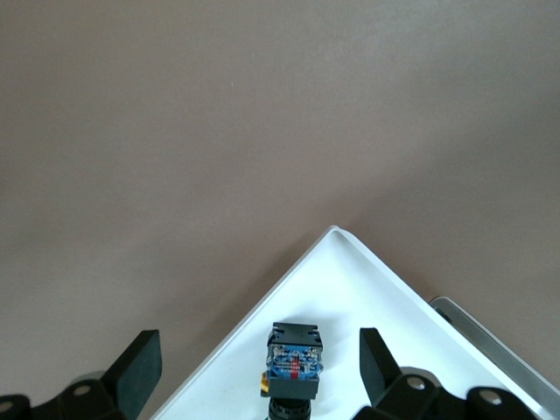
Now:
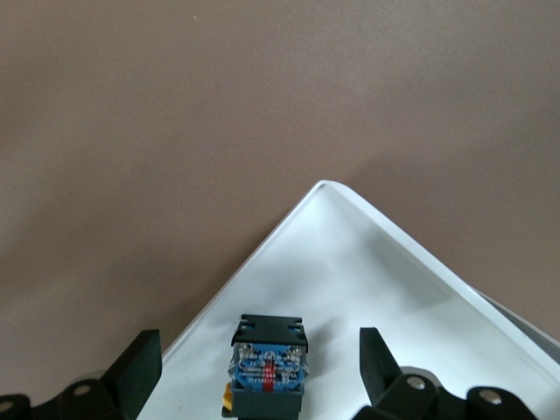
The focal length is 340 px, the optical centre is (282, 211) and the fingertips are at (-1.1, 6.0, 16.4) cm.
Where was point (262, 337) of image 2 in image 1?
[290, 340]
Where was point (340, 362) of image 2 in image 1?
[346, 358]
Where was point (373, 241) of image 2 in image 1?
[370, 271]
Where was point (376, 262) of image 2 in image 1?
[373, 286]
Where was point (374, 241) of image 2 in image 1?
[371, 270]
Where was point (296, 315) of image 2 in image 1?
[313, 323]
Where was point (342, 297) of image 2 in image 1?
[349, 310]
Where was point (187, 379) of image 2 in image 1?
[231, 369]
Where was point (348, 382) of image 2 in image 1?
[352, 373]
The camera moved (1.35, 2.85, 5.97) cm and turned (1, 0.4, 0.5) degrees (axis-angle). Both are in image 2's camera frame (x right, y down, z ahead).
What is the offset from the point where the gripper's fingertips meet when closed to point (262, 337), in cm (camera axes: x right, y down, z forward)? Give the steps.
Match in image 1: (290, 340)
Lens distortion: small
Corrected for the turn = (290, 340) rotated by (-1, -0.4, -0.5) degrees = (289, 347)
Parallax in x = 289 - 262 = 27 px
Pixels from centre = 289 - 282 = 7 px
Depth = (focal length · move right - pixels from centre · move ahead) / parallax = (340 · 1.35 - 7 · 5.97) / 27 = (459 - 41.79) / 27 = 417.21 / 27 = 15.5 cm
Right of the camera = (x - centre x) · depth / focal length = (262 - 282) · 15.5 / 340 = -0.9 cm
Down from the camera = (y - centre y) · depth / focal length = (337 - 211) · 15.5 / 340 = 5.7 cm
From the fingertips = (right, down, depth) - fingertips = (-0.9, 5.7, 15.5) - (-1.1, 6.0, 16.4) = (0.2, -0.3, -0.9) cm
Between the fingers? yes
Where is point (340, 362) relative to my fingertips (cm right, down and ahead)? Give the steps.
Match in image 1: (346, 358)
Lens distortion: small
Corrected for the turn = (346, 358) rotated by (-1, -0.4, -0.5) degrees = (345, 364)
Parallax in x = 345 - 340 = 5 px, too small to triangulate
Depth ≈ 19.6 cm
Right of the camera = (x - centre x) · depth / focal length = (340 - 282) · 19.6 / 340 = 3.3 cm
Down from the camera = (y - centre y) · depth / focal length = (362 - 211) · 19.6 / 340 = 8.7 cm
From the fingertips = (right, down, depth) - fingertips = (3.3, 8.7, 19.6) - (-1.1, 6.0, 16.4) = (4.4, 2.7, 3.2) cm
Between the fingers? no
